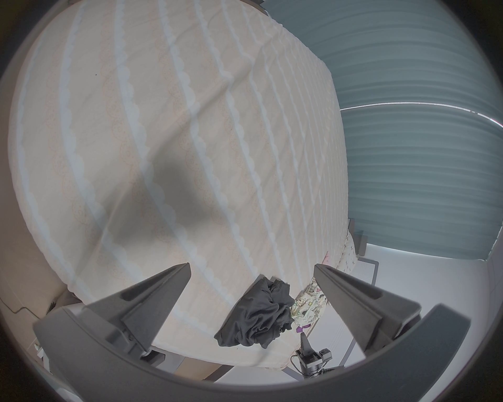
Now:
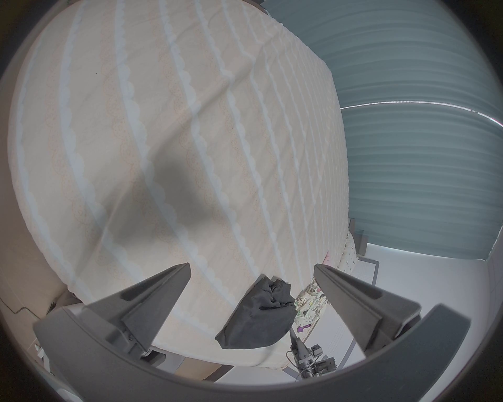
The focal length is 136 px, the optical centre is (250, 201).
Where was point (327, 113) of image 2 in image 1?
[326, 114]
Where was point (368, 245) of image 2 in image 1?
[368, 245]
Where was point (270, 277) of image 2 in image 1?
[269, 277]
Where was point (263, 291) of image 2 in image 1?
[261, 291]
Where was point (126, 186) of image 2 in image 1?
[126, 187]
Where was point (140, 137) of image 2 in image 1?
[139, 139]
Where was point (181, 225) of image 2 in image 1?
[180, 226]
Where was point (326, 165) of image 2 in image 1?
[325, 166]
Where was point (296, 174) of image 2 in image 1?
[295, 175]
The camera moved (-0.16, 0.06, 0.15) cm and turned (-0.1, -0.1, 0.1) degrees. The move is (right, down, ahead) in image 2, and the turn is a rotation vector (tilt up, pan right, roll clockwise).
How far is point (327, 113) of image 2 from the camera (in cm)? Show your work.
Match in image 1: (326, 114)
Lens distortion: too large to triangulate
Estimated depth: about 52.8 cm
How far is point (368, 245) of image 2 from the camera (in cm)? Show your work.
Match in image 1: (368, 245)
Lens distortion: too large to triangulate
Estimated depth: about 143.8 cm
